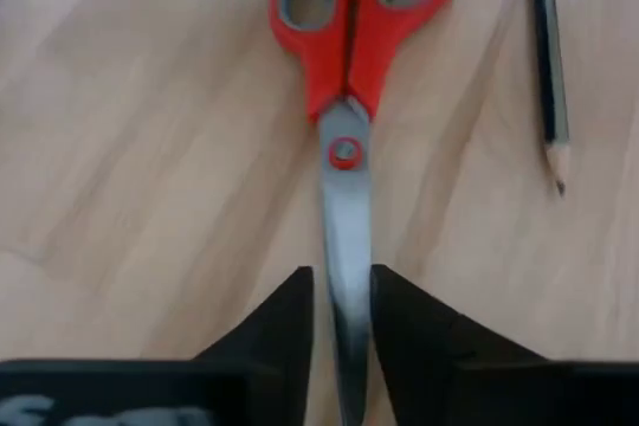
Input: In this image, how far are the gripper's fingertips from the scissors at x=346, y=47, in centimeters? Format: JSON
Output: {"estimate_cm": 7.9}
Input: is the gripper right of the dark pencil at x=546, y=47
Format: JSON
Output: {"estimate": false}
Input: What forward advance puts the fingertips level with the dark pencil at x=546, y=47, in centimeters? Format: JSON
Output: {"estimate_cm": 5.7}
